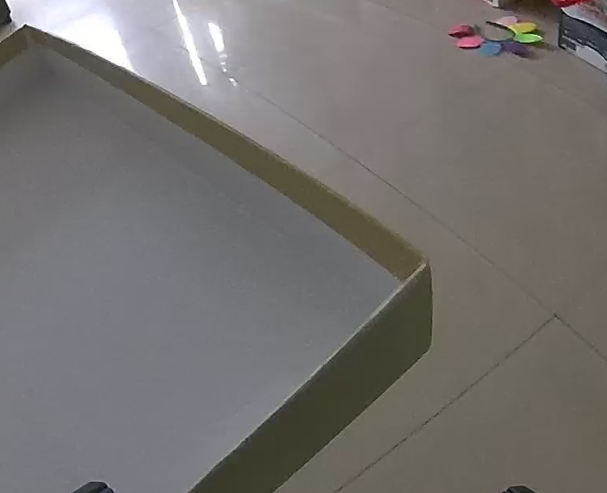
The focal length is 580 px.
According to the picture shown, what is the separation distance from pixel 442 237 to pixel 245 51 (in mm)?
979

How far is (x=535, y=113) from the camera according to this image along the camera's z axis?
4.476ft

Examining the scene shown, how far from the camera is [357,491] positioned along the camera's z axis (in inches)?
33.10

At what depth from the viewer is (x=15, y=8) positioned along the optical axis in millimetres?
2714

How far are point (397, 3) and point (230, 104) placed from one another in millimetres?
698

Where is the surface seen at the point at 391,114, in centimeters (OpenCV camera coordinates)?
(21.2, -32.8, 143.6)

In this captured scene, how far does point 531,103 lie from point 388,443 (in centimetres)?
94.7

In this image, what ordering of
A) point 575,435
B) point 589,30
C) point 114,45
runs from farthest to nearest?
point 114,45
point 589,30
point 575,435

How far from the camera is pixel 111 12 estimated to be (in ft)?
7.455

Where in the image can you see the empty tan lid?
[342,351]

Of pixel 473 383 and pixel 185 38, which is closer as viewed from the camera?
pixel 473 383

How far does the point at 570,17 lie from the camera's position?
4.820 feet

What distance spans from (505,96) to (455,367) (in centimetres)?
79.6

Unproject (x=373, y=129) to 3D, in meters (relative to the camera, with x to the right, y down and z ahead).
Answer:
(0.166, -0.282, 1.407)

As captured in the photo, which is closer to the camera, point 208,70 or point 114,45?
point 208,70

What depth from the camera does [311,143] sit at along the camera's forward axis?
1.415m

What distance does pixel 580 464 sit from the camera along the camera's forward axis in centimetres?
79.8

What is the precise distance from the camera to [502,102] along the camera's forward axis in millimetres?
1410
